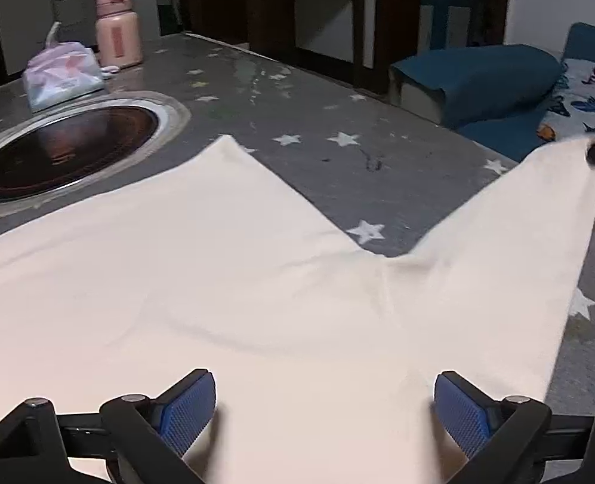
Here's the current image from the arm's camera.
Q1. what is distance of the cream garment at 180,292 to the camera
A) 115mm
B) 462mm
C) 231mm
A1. C

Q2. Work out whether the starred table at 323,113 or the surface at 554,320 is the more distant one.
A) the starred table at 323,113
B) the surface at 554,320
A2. A

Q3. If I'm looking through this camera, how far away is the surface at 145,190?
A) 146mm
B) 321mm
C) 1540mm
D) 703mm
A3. B

